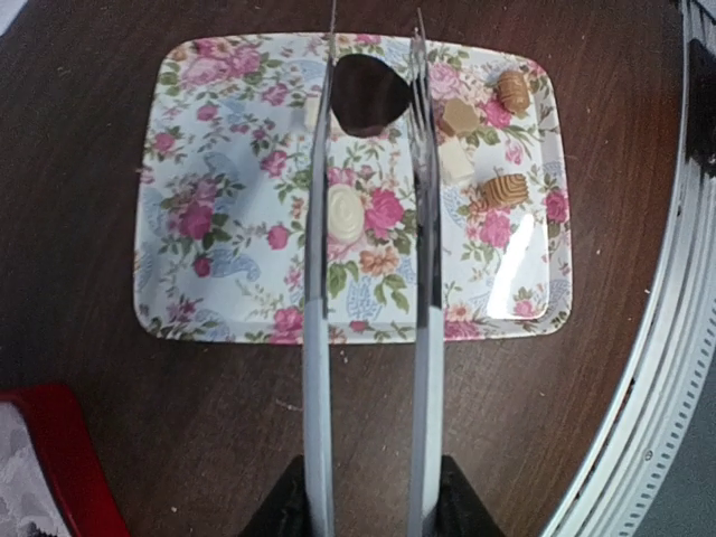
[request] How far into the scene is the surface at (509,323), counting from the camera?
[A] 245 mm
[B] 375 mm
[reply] A
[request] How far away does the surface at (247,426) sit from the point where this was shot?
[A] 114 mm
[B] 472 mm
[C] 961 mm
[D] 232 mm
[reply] D
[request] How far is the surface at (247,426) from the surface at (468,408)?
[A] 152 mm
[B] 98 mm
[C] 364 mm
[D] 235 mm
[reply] A
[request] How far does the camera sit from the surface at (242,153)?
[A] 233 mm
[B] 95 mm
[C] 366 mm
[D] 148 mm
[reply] A
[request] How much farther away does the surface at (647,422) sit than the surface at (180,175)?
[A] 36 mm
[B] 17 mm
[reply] A
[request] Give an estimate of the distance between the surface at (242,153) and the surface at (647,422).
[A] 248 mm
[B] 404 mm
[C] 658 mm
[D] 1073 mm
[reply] B
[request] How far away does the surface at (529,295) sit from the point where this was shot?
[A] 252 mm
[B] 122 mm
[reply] A
